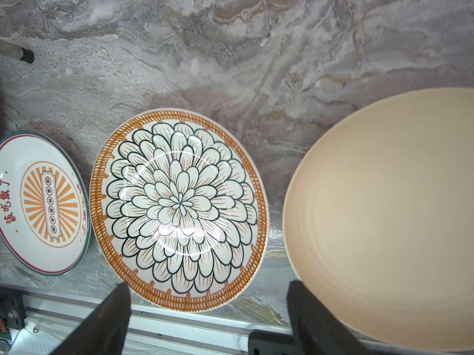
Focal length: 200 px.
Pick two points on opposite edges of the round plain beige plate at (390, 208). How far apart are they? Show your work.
Actual size ≈ 19.6 cm
Opposite edges: (389, 98), (389, 343)
Apparent size = 343 - 98 = 245 px
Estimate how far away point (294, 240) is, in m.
0.194
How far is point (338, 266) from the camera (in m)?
0.205
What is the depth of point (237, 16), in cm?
20.0
